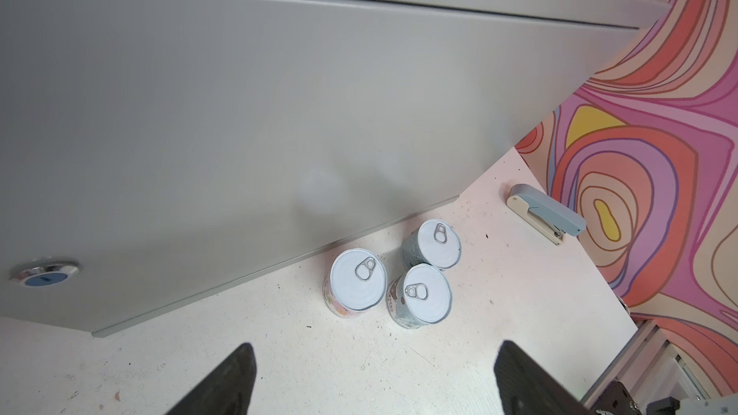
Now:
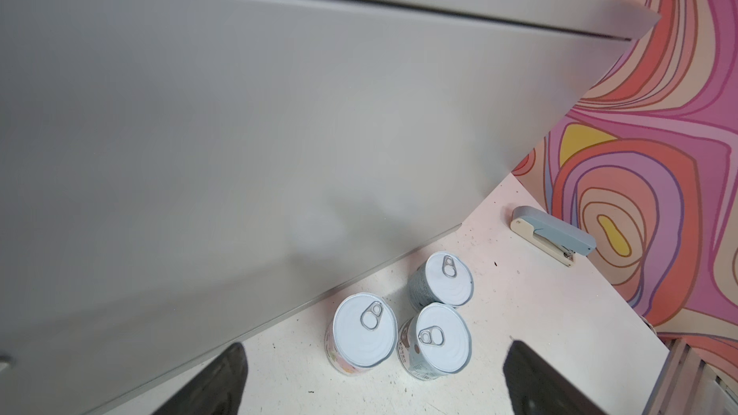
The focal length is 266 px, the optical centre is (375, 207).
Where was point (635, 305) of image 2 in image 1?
[615, 287]
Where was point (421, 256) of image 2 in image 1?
[417, 222]
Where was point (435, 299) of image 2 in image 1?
[424, 261]
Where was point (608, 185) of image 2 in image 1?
[609, 171]
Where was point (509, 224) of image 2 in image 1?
[505, 200]
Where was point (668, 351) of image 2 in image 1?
[637, 329]
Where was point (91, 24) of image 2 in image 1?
[162, 21]
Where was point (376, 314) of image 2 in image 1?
[369, 268]
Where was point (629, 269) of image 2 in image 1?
[616, 253]
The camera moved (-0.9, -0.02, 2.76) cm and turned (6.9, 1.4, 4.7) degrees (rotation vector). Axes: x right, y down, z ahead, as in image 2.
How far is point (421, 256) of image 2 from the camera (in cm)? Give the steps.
Same point in image 1: (417, 222)
Lens distortion: small
Corrected for the turn = (417, 222) rotated by (-6.9, -1.4, -4.7) degrees = (413, 251)
Parallax in x = 413 - 421 = -8 px, too small to triangulate
Depth ≈ 44.8 cm
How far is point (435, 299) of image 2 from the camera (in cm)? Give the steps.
Same point in image 1: (424, 261)
Lens distortion: small
Corrected for the turn = (424, 261) rotated by (-6.9, -1.4, -4.7) degrees = (424, 291)
Parallax in x = 424 - 435 = -11 px
Pixels from centre = 424 - 375 = 49 px
Depth = (focal length * move right - pixels from centre * move ahead) / parallax = (266 * (-0.9) - 49 * 2.76) / (-11) = (-239.4 - 135.24) / (-11) = -374.64 / (-11) = 34.1 cm
